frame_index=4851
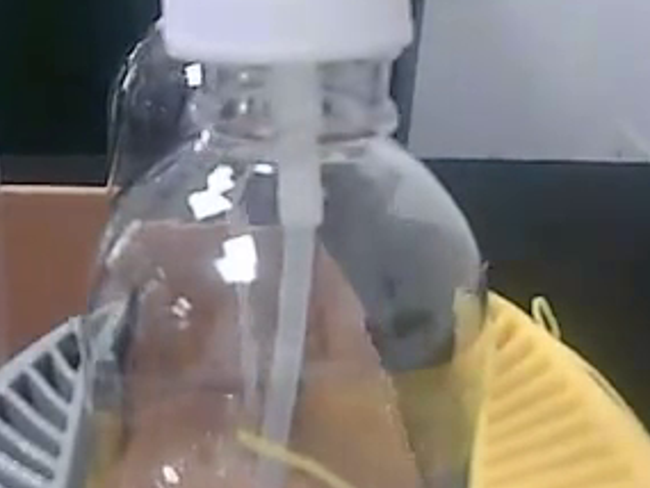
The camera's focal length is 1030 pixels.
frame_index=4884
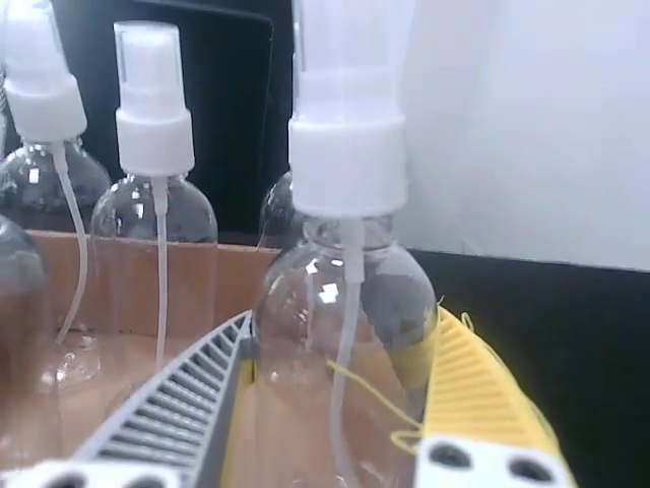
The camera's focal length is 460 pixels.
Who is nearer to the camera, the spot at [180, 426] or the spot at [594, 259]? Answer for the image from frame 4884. Looking at the spot at [180, 426] and the spot at [594, 259], the camera sits closer to the spot at [180, 426].
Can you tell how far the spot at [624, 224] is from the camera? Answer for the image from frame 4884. The spot at [624, 224] has a depth from the camera of 0.820 m.
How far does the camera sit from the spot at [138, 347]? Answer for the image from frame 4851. The range from the camera to the spot at [138, 347] is 0.103 m.
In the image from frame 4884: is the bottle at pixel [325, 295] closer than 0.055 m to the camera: No
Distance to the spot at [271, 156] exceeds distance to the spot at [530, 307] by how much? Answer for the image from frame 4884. The front-to-back separation from the spot at [530, 307] back to the spot at [271, 156] is 0.119 m.
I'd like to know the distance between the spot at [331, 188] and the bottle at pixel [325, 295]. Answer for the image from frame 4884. The distance of the spot at [331, 188] from the bottle at pixel [325, 295] is about 0.023 m.
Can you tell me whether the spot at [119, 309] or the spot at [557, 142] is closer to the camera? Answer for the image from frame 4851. The nearer to the camera, of the spot at [119, 309] and the spot at [557, 142], is the spot at [119, 309].
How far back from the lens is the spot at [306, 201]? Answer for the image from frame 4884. Measured from the camera, the spot at [306, 201] is 0.088 m away.
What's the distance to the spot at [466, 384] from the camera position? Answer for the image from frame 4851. The distance between the camera and the spot at [466, 384] comes out to 0.106 m.
